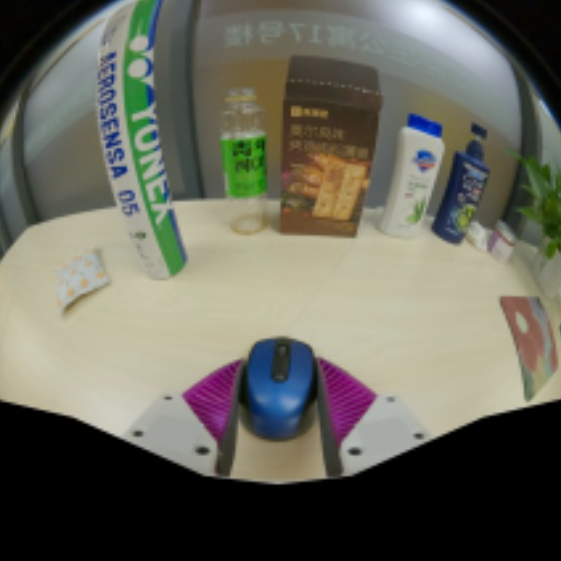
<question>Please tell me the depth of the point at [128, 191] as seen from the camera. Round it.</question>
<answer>18 centimeters</answer>
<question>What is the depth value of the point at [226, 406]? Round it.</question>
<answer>10 centimeters</answer>
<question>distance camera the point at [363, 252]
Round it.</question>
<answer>32 centimeters</answer>
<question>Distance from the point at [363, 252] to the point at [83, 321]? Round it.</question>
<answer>41 centimeters</answer>
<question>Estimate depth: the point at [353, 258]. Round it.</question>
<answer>31 centimeters</answer>
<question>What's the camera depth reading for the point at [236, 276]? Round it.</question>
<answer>28 centimeters</answer>
